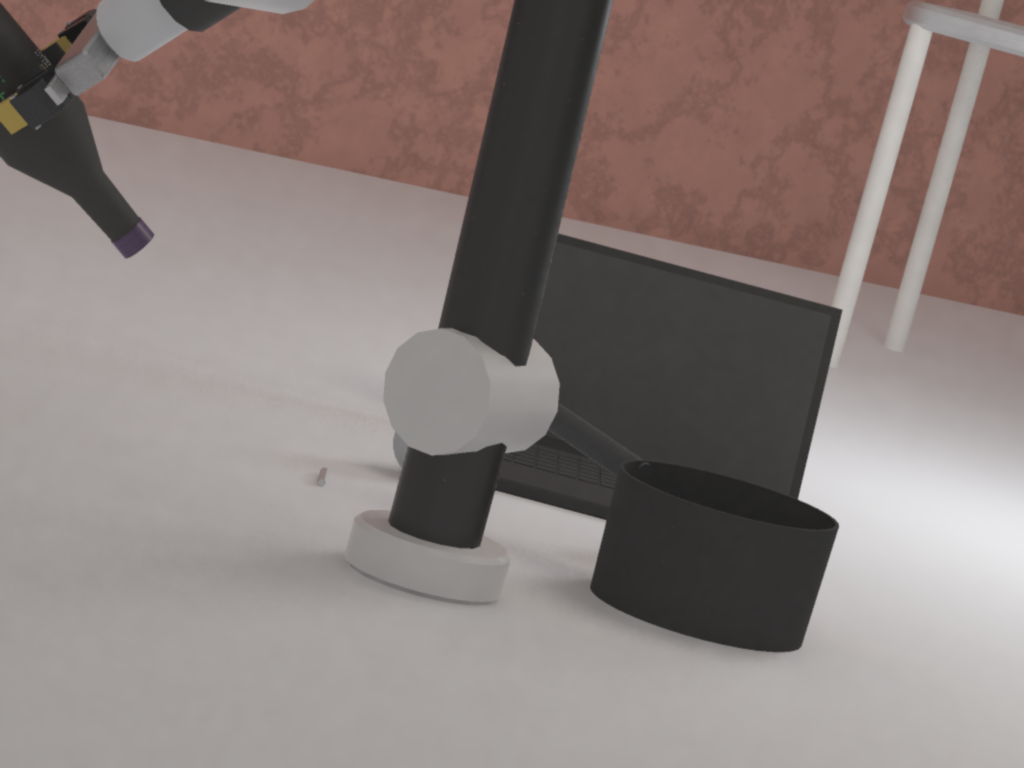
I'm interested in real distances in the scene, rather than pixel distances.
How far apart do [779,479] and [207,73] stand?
2.02 metres

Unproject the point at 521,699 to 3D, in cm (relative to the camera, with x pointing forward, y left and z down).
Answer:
(222.4, -0.6, 20.0)

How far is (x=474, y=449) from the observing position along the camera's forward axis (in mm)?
2441

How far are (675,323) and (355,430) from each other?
13.08 inches

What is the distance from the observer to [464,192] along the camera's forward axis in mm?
5182

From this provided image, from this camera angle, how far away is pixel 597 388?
3.14 m

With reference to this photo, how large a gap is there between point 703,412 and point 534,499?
28.6 cm

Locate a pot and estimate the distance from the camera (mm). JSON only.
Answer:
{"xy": [704, 548], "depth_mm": 2535}

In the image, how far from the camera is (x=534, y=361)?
8.112 feet

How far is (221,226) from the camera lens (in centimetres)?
411.0

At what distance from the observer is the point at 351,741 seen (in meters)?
2.02

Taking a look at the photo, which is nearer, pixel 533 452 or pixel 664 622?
pixel 664 622

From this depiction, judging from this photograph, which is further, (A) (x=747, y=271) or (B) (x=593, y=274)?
(A) (x=747, y=271)

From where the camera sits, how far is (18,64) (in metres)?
2.64

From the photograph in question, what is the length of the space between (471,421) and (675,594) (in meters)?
0.23

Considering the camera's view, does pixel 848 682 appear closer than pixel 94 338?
Yes

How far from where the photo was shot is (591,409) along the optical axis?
3132mm

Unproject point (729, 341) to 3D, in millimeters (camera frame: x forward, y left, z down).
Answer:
(3162, -196, -38)
